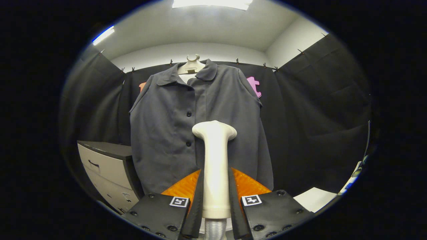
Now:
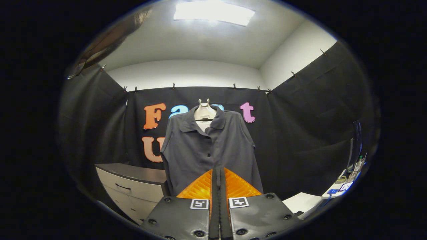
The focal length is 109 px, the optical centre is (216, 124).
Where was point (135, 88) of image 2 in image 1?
[132, 69]
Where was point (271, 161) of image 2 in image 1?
[280, 146]
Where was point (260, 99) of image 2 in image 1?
[266, 75]
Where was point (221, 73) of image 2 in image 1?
[224, 53]
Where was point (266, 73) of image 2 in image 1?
[272, 55]
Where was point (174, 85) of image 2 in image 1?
[171, 61]
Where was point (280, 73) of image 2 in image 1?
[286, 53]
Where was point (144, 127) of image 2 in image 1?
hidden
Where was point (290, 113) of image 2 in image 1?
[301, 90]
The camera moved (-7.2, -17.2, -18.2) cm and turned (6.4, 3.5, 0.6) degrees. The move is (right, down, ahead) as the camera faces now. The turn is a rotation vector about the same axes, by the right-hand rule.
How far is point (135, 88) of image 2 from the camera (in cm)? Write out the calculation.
Same point in image 1: (132, 69)
Lens distortion: too large to triangulate
Depth by eye ≈ 121.0 cm
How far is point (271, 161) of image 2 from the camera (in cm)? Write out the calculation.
Same point in image 1: (280, 146)
Lens distortion: too large to triangulate
Depth by eye ≈ 120.7 cm
